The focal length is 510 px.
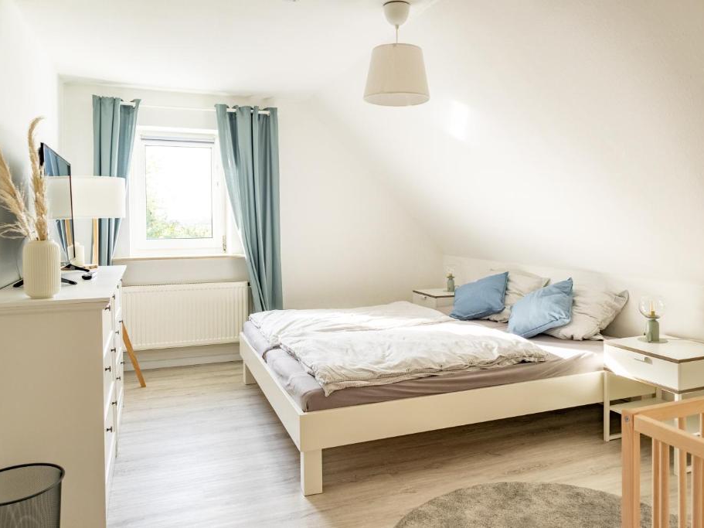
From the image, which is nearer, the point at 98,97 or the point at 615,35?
the point at 615,35

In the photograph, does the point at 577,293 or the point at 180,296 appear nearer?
the point at 577,293

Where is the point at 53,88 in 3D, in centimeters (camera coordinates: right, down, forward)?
(-221, -130, 374)

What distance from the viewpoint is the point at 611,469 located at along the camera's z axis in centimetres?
263

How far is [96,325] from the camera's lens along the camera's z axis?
76.9 inches

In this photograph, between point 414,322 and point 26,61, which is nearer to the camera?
point 26,61

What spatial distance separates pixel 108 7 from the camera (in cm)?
276

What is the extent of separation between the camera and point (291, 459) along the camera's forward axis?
9.06ft

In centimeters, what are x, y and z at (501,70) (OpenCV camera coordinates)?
(82, -106, 283)

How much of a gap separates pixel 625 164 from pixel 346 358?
1787 millimetres

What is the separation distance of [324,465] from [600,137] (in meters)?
2.25

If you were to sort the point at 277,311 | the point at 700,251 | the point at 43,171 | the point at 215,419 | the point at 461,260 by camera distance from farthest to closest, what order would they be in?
the point at 461,260 > the point at 277,311 > the point at 215,419 > the point at 700,251 > the point at 43,171

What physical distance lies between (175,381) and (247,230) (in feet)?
4.66

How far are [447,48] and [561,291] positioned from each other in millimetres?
1828

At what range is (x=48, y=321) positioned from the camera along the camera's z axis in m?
1.88

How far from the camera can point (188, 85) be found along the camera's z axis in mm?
4244

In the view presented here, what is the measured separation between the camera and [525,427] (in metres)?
3.18

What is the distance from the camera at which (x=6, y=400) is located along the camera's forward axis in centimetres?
183

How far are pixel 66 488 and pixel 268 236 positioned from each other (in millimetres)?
2945

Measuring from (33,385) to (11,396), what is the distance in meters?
0.08

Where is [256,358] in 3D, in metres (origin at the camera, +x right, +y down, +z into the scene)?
(-0.64, 0.63, 3.40)

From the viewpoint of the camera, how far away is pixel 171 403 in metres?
3.63

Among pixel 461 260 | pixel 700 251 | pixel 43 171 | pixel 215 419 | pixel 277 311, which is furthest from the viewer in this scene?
pixel 461 260
